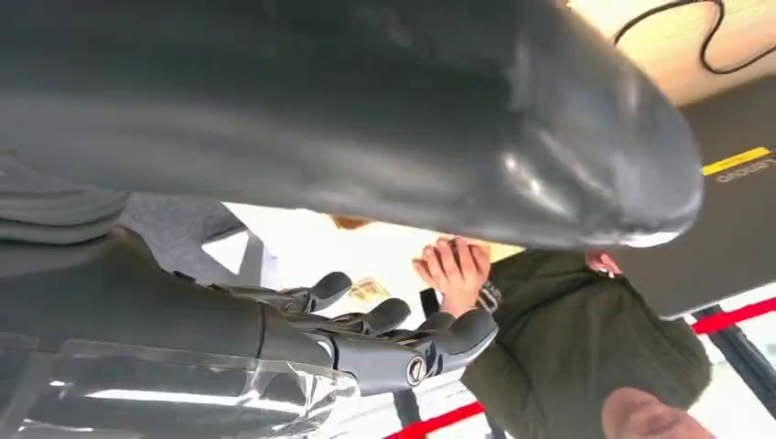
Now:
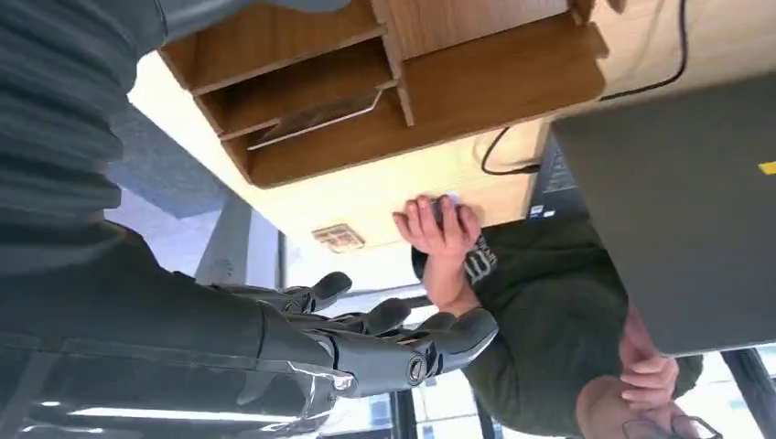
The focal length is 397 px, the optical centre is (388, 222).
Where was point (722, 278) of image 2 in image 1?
[693, 254]
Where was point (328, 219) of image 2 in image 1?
[357, 274]
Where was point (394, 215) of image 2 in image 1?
[414, 262]
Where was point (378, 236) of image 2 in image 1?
[399, 285]
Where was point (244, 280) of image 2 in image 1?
hidden
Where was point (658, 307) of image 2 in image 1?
[652, 284]
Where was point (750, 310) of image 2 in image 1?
[719, 273]
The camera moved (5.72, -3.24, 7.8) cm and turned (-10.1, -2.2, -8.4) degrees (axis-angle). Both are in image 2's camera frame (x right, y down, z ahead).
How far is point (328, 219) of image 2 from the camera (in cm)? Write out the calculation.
In image 1: (357, 274)
Lens distortion: small
Without the rotation = (357, 274) rotated by (10.1, 2.2, 8.4) degrees = (370, 200)
Parallax in x = 370 - 328 = 42 px
Pixels from centre = 370 - 388 = -18 px
Depth = (focal length * move right - pixels from centre * move ahead) / parallax = (397 * 5.72 - (-18) * 7.8) / 42 = (2270.84 - (-140.4)) / 42 = 2411.24 / 42 = 57.4 cm
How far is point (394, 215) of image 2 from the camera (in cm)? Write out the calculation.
In image 1: (414, 262)
Lens distortion: small
Without the rotation = (414, 262) rotated by (10.1, 2.2, 8.4) degrees = (428, 197)
Parallax in x = 428 - 394 = 34 px
Pixels from centre = 428 - 388 = 40 px
Depth = (focal length * move right - pixels from centre * move ahead) / parallax = (397 * 5.72 - 40 * 7.8) / 34 = (2270.84 - 312) / 34 = 1958.84 / 34 = 57.6 cm
